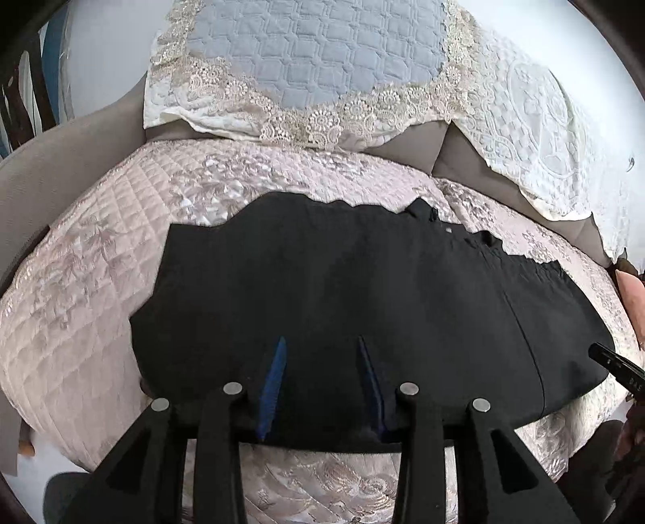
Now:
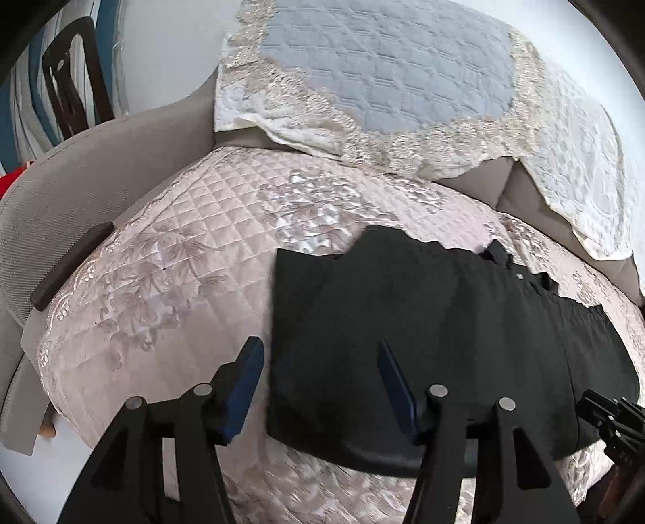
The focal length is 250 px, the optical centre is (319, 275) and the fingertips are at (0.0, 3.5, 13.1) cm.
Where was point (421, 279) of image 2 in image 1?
[319, 241]
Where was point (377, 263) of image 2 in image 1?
[270, 228]
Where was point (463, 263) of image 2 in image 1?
[371, 218]
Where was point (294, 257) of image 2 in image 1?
[184, 229]
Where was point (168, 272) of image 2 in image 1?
[85, 260]
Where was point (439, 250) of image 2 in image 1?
[343, 208]
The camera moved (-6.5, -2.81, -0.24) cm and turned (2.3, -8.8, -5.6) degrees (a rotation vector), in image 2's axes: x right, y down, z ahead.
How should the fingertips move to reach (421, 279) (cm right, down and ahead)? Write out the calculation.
Same point in image 1: (319, 241)
Lens distortion: too large to triangulate
Estimated depth ≈ 21.2 cm
Right of the camera ≈ 9.1 cm
Down from the camera ≈ 0.4 cm
From the fingertips = (right, down, depth) - fingertips = (9.1, 0.4, 21.2) - (0.0, 3.5, 13.1) = (9.1, -3.1, 8.1) cm
Between the fingers? no
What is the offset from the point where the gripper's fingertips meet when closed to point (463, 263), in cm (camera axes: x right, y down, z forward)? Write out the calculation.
Same point in image 1: (371, 218)
Lens distortion: too large to triangulate
Estimated depth ≈ 24.7 cm
Right of the camera ≈ 16.2 cm
Down from the camera ≈ -1.4 cm
From the fingertips = (right, down, depth) - fingertips = (16.2, -1.4, 24.7) - (0.0, 3.5, 13.1) = (16.2, -4.9, 11.6) cm
Between the fingers? no
